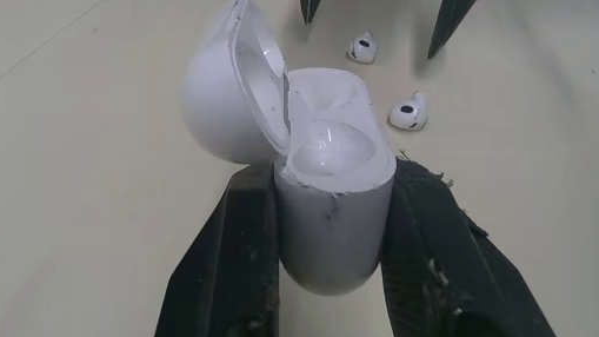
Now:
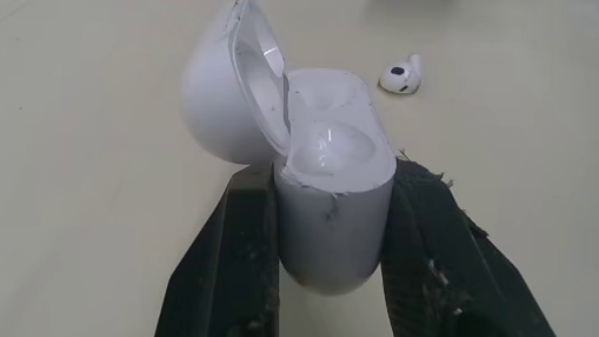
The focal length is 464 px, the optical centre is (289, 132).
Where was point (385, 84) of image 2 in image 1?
[394, 121]
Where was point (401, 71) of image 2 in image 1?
[411, 109]
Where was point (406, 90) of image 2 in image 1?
[415, 126]
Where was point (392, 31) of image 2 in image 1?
[394, 69]
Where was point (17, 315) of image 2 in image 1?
out of view
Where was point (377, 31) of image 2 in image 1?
[380, 69]
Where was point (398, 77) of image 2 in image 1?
[407, 115]
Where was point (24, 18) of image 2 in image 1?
[31, 63]
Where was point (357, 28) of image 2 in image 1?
[361, 67]
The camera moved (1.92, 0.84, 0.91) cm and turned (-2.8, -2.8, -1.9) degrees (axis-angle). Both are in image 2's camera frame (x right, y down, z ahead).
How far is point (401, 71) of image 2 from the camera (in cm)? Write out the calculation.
Same point in image 1: (411, 109)
Lens distortion: small
Corrected for the turn = (411, 109) rotated by (2.8, 2.8, 1.9) degrees = (437, 90)
Shift in x = 437 - 401 = 36 px
Pixels from centre = 437 - 289 = 148 px
Depth = (focal length * move right - pixels from centre * move ahead) / shift = (464 * 1.92 - 148 * 0.91) / 36 = (890.88 - 134.68) / 36 = 756.2 / 36 = 21.0 cm
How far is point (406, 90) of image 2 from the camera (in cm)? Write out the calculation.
Same point in image 1: (415, 126)
Lens distortion: small
Corrected for the turn = (415, 126) rotated by (2.8, 2.8, 1.9) degrees = (440, 108)
Shift in x = 440 - 406 = 34 px
Pixels from centre = 440 - 289 = 151 px
Depth = (focal length * move right - pixels from centre * move ahead) / shift = (464 * 1.92 - 151 * 0.91) / 34 = (890.88 - 137.41) / 34 = 753.47 / 34 = 22.2 cm
